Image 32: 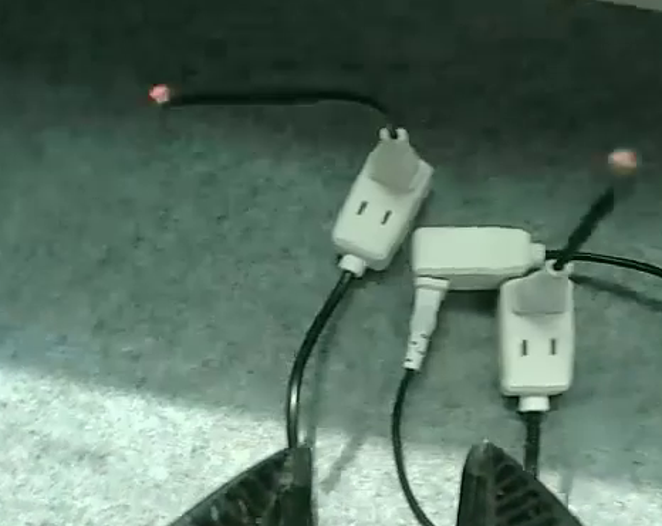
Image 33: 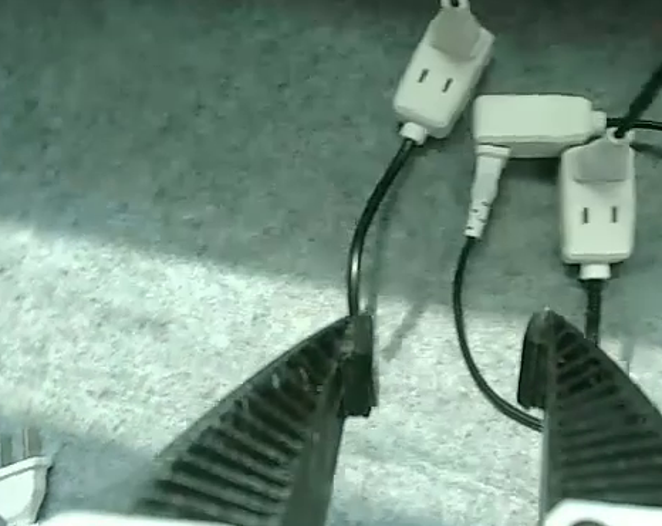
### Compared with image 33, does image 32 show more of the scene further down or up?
Up.

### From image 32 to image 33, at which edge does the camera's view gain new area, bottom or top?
Bottom.

